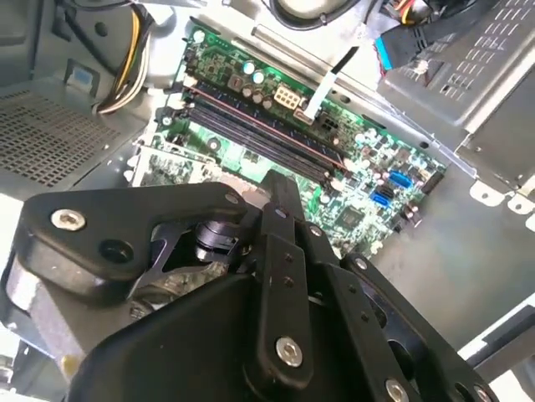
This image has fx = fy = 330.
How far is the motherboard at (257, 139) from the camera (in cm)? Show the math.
Actual size ≈ 24.0 cm
Edge pixels: (168, 103), (419, 204)
Apparent size = √((419 - 168)² + (204 - 103)²) = 271 px
Distance = focal length · actual size / apparent size = 330 · 24.0 / 271 = 29.2 cm
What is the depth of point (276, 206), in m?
0.129
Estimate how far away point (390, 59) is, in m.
0.212
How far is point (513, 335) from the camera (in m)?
0.175
